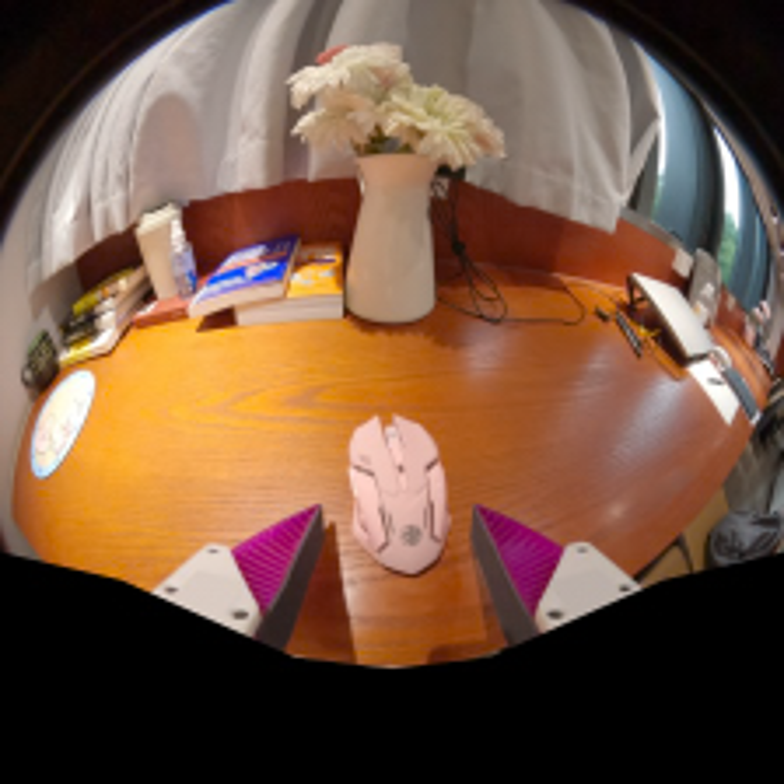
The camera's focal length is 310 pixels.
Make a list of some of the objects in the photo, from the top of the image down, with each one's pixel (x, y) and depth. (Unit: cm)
1. clear plastic bottle: [183, 264], 35.1 cm
2. white vase: [390, 267], 34.8 cm
3. blue book: [260, 271], 37.8 cm
4. pink computer mouse: [397, 474], 19.6 cm

